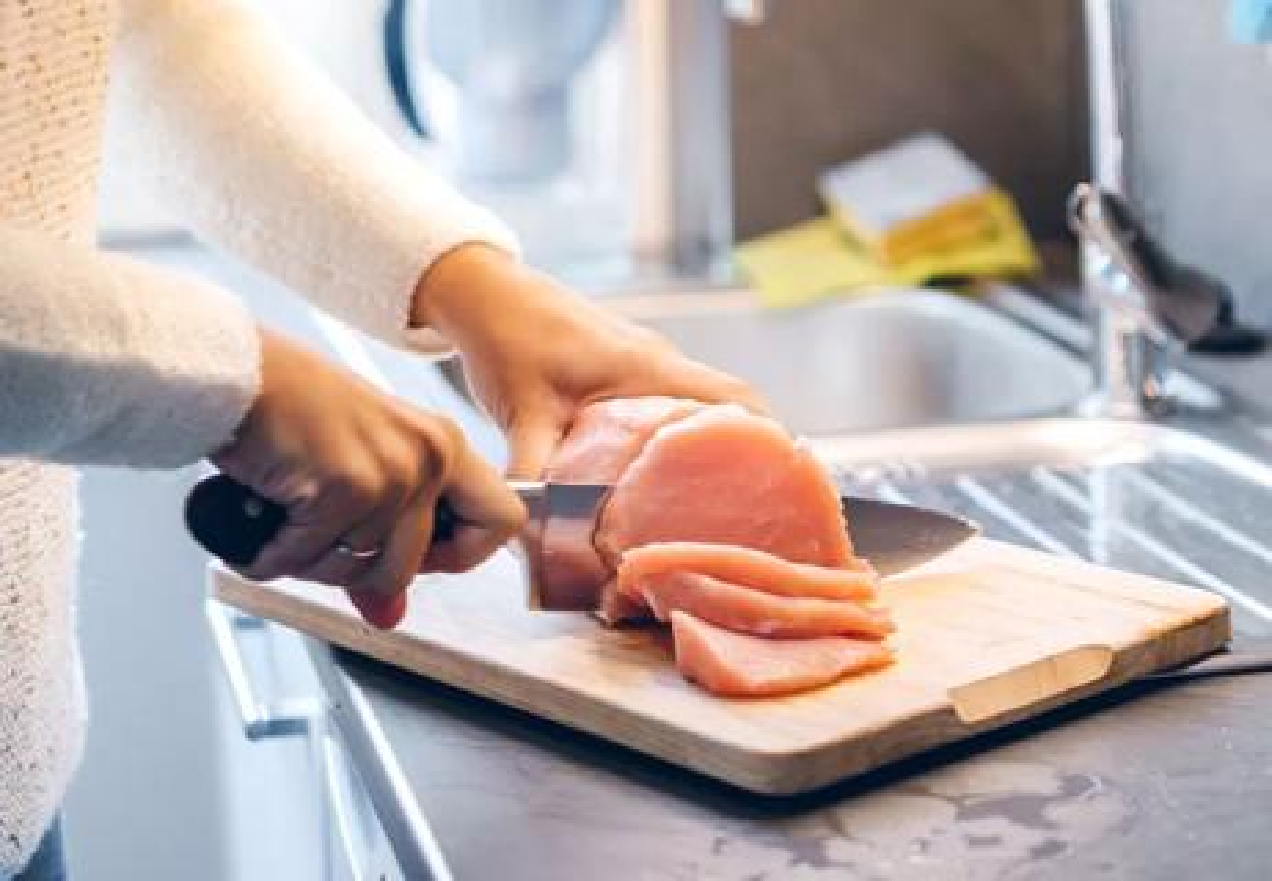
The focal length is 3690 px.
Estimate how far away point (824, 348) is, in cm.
214.4
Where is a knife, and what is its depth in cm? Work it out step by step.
Location: (565, 502)
Endpoints: (185, 513), (978, 529)
Size in the image = √((978 - 185)² + (529 - 513)²) = 793 px
Physical size ≈ 30.9 cm
Distance = focal length · physical size / size in the image = 3690 · 30.9 / 793 = 143.8 cm
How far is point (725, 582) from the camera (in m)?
1.395
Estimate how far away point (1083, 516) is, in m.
1.656
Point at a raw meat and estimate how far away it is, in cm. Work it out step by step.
Location: (714, 546)
Endpoints: (565, 439), (879, 664)
Size in the image = √((879 - 565)² + (664 - 439)²) = 386 px
Physical size ≈ 15.0 cm
Distance = focal length · physical size / size in the image = 3690 · 15.0 / 386 = 143.4 cm
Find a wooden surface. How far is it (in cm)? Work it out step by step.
Location: (808, 739)
Endpoints: (221, 598), (1221, 640)
Size in the image = √((1221 - 221)² + (640 - 598)²) = 1001 px
Physical size ≈ 37.6 cm
Distance = focal length · physical size / size in the image = 3690 · 37.6 / 1001 = 138.6 cm
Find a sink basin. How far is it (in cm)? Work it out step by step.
Location: (871, 356)
Endpoints: (618, 306), (1086, 384)
Size in the image = √((1086 - 618)² + (384 - 306)²) = 474 px
Physical size ≈ 27.4 cm
Distance = focal length · physical size / size in the image = 3690 · 27.4 / 474 = 213.3 cm
